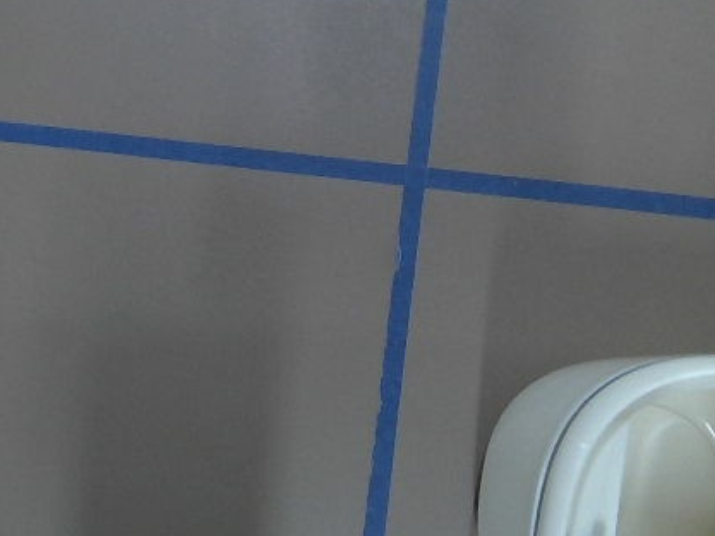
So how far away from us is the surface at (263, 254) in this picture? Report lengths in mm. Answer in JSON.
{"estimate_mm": 380}
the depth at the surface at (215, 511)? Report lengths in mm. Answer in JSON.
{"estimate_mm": 367}
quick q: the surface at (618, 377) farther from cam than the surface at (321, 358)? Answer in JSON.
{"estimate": false}
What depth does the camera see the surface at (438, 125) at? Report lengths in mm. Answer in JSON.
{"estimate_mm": 389}
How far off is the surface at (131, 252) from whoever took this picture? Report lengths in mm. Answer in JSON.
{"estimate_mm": 378}
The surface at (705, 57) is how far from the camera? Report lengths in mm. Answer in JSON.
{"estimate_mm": 396}
